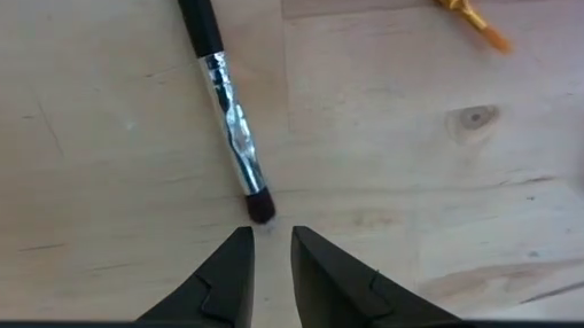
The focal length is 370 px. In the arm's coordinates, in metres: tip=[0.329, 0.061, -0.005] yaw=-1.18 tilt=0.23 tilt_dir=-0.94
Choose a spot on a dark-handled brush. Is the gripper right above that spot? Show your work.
Dark-handled brush: at (251, 184)
Where the gripper would land: (266, 227)
Offset right in the picture ≈ -0.006 m
Offset up in the picture ≈ 0.015 m
Picture right, in the arm's axes = (cos(yaw), sin(yaw)) = (cos(-1.18), sin(-1.18)) = (0.381, -0.925)
Picture up, in the arm's axes = (-sin(yaw), cos(yaw)) = (0.925, 0.381)
Move = offset right × picture right + offset up × picture up = -0.006 × (0.381, -0.925) + 0.015 × (0.925, 0.381) = (0.012, 0.011) m
New position = tip + move = (0.329, 0.061) + (0.012, 0.011) = (0.341, 0.072) m
Length of the move = √(0.012² + 0.011²) = 0.016 m
Lined up (within 0.02 m)? 0.016 < 0.02, so yes
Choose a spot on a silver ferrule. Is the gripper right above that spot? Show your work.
Silver ferrule: at (212, 63)
Where the gripper would land: (266, 227)
Offset right in the picture ≈ -0.016 m
Offset up in the picture ≈ 0.050 m
Picture right, in the arm's axes = (cos(yaw), sin(yaw)) = (cos(-1.18), sin(-1.18)) = (0.381, -0.925)
Picture up, in the arm's axes = (-sin(yaw), cos(yaw)) = (0.925, 0.381)
Move = offset right × picture right + offset up × picture up = -0.016 × (0.381, -0.925) + 0.050 × (0.925, 0.381) = (0.040, 0.034) m
New position = tip + move = (0.329, 0.061) + (0.040, 0.034) = (0.369, 0.095) m
Length of the move = √(0.040² + 0.034²) = 0.052 m
Lined up (within 0.02 m)? 0.052 ≥ 0.02, so no
